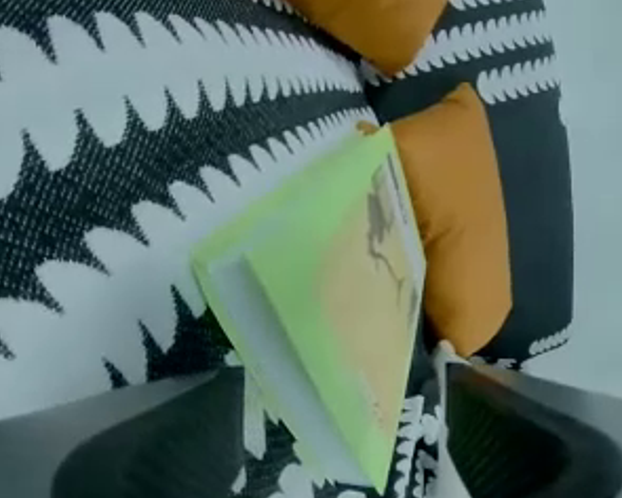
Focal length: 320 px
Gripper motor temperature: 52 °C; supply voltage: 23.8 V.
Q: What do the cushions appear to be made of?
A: The cushions appear to be made of soft fabric.
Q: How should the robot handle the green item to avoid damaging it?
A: Grip it gently, without bending its pages.
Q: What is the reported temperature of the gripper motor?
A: The gripper motor temperature is reported as 52 °C.
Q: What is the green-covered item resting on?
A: A black and white patterned fabric surface.
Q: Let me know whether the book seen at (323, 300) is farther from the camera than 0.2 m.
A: No
